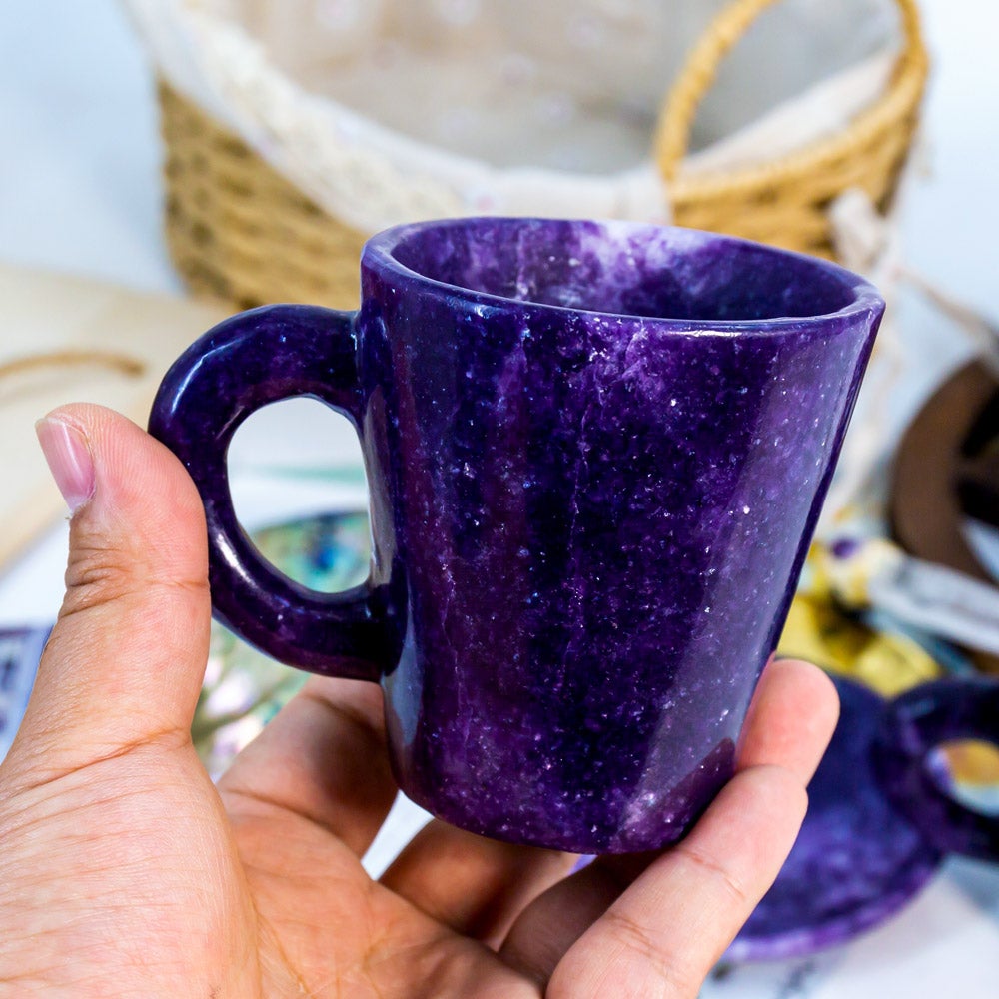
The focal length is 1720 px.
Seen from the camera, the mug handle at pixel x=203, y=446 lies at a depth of 278 millimeters.
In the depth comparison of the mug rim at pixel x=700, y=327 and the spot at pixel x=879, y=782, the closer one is the mug rim at pixel x=700, y=327.
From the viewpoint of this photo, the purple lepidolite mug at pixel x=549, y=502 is 258 millimeters away.
